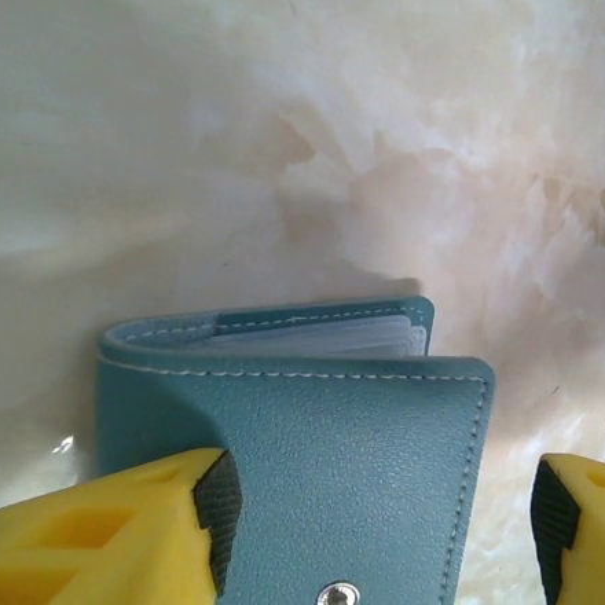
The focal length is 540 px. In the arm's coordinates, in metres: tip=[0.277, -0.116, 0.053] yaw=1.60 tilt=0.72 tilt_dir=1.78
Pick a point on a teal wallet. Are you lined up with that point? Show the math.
Teal wallet: pixel (354, 432)
Where the gripper would land if lowered straight down: (349, 449)
Error right in the picture ≈ 0.001 m
Error up in the picture ≈ 0.003 m
Picture right, in the arm's axes = (cos(yaw), sin(yaw)) = (cos(1.60), sin(1.60)) = (-0.029, 1.000)
Picture up, in the arm's axes = (-sin(yaw), cos(yaw)) = (-1.000, -0.029)
Move = error right × picture right + error up × picture up = 0.001 × (-0.029, 1.000) + 0.003 × (-1.000, -0.029) = (-0.003, 0.001) m
Target = tip + move = (0.277, -0.116) + (-0.003, 0.001) = (0.274, -0.115) m
Length of the move = √((-0.003)² + 0.001²) = 0.003 m
Lined up (within 0.02 m)? 0.003 < 0.02, so yes
